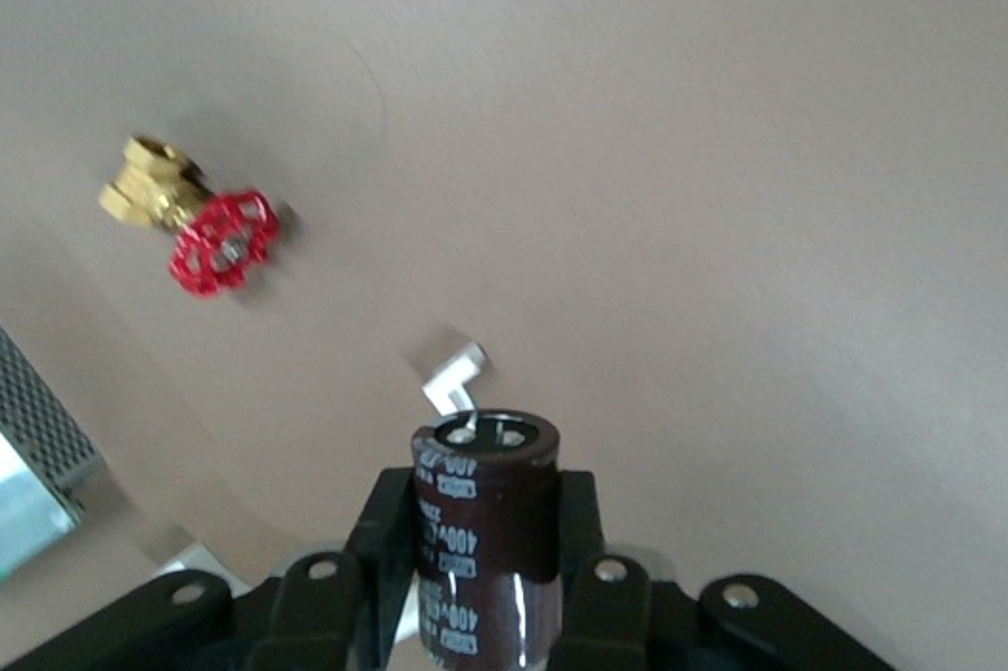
Input: The red valve handle less wide than 0.8 in?
Output: No
Input: The red valve handle — depth?
Output: 12.1 in
Input: Could you estimate how far the brown electrolytic capacitor is from the camera?
Output: 5.3 in
